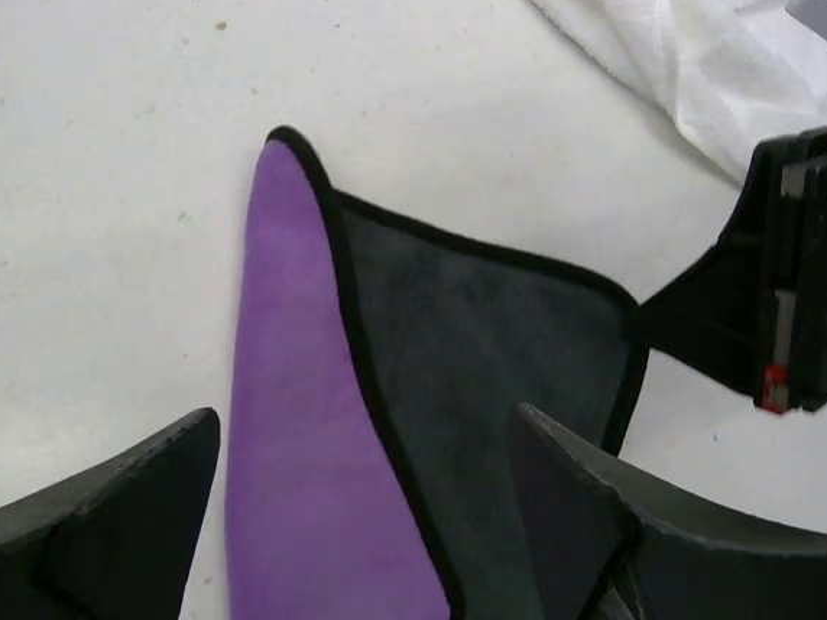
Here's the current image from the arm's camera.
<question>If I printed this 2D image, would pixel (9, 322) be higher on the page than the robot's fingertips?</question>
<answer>Yes</answer>
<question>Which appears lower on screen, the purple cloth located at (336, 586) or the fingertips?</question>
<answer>The purple cloth located at (336, 586)</answer>
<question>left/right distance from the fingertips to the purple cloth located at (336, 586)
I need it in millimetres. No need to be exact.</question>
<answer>Left by 22mm</answer>
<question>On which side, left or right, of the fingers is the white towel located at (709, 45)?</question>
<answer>Right</answer>
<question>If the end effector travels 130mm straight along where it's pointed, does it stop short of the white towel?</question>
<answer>Yes</answer>
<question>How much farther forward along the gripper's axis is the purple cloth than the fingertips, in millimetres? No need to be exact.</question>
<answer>About 9mm</answer>
